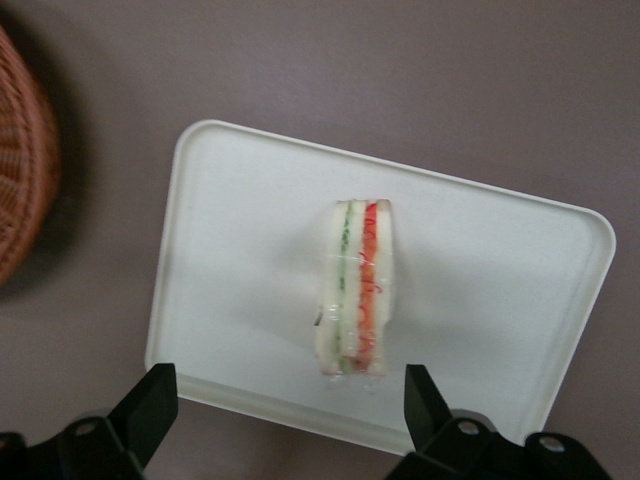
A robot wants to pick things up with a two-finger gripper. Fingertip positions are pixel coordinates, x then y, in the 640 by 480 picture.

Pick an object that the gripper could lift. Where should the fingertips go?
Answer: [[309, 278], [405, 285]]

